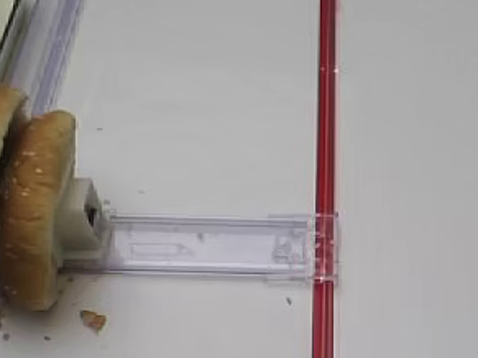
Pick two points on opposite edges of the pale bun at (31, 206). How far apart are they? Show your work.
Actual size ~ 8.2 cm
Endpoints: (19, 305), (43, 116)
Size in pixels = sqrt((43 - 19)**2 + (305 - 116)**2) = 191 px
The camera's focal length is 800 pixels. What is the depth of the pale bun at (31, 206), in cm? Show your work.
Distance from the camera = focal length * actual size / size in pixels = 800 * 8.2 / 191 = 34.3 cm
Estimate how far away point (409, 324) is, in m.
0.37
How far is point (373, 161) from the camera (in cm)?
42.7
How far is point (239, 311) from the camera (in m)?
0.37
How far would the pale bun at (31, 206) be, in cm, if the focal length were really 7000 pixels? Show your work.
Distance from the camera = focal length * actual size / size in pixels = 7000 * 8.2 / 191 = 300.5 cm
